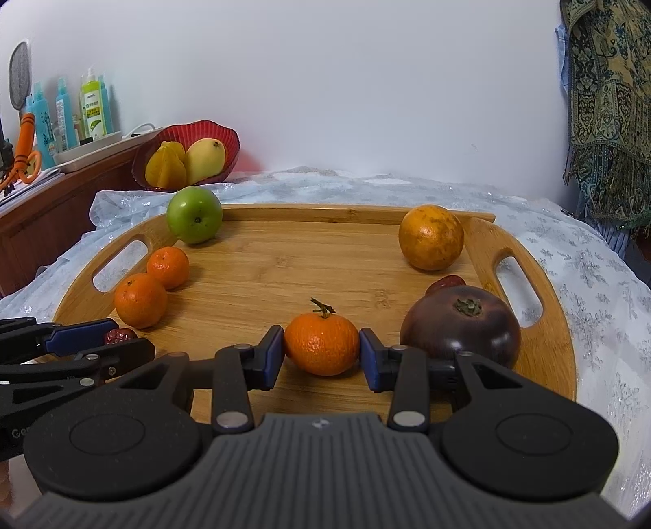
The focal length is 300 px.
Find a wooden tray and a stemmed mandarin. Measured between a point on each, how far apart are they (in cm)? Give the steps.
Wooden tray: pixel (284, 261), depth: about 26.2 cm
Stemmed mandarin: pixel (322, 344), depth: about 12.8 cm
Difference in the image plane: about 4.8 cm
Depth difference = 26.2 - 12.8 = 13.4 cm
Straight-line distance = sqrt(difference in the image plane^2 + depth difference^2) = sqrt(4.8^2 + 13.4^2) = 14.2 cm
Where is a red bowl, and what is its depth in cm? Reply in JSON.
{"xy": [186, 157], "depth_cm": 46.4}
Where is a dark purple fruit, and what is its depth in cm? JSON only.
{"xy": [462, 326], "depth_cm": 12.6}
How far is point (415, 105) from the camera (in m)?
0.529
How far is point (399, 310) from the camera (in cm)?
20.2
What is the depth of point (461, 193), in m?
0.432
